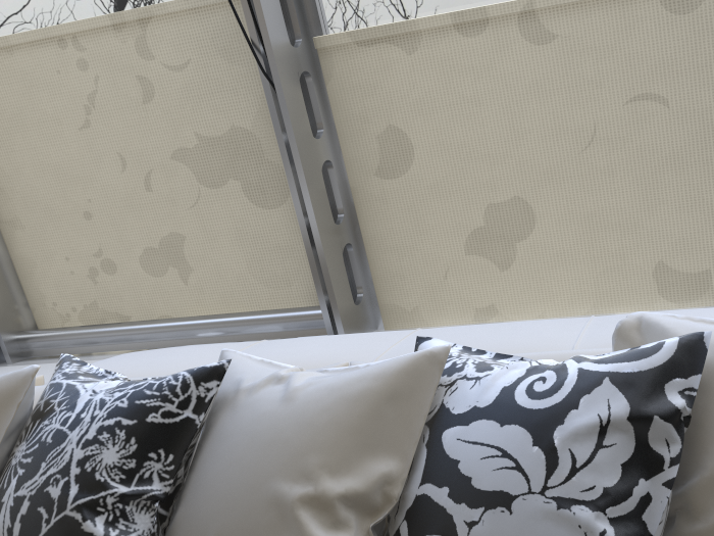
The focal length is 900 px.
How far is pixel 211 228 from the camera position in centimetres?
329

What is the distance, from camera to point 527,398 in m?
1.43

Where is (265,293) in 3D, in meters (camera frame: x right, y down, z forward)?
(-0.33, 0.09, 3.33)

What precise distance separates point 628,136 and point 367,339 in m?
1.07

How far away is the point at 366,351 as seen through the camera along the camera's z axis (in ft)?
7.04

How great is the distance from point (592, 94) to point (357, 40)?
2.45 ft

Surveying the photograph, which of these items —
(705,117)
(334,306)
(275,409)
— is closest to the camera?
(275,409)

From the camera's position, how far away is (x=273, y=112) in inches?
113

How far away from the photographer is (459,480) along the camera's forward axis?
4.66 feet

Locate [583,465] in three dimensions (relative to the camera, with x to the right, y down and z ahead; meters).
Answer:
(0.34, 0.29, 1.34)

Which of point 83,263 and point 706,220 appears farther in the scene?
point 83,263

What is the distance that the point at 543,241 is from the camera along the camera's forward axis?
9.55ft

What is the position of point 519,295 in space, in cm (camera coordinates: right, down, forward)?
(55, 9, 301)

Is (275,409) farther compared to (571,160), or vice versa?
(571,160)

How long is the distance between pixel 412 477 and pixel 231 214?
1890mm

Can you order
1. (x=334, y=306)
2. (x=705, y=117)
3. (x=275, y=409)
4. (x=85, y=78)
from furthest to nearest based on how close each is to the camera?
1. (x=85, y=78)
2. (x=334, y=306)
3. (x=705, y=117)
4. (x=275, y=409)

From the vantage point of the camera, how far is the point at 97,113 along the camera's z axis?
128 inches

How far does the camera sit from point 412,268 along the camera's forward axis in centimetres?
310

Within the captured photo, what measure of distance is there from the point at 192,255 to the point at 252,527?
197 centimetres

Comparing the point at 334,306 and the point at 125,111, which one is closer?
the point at 334,306

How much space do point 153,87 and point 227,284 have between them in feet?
2.46

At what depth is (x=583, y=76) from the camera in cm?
266

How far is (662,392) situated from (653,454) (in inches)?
3.8
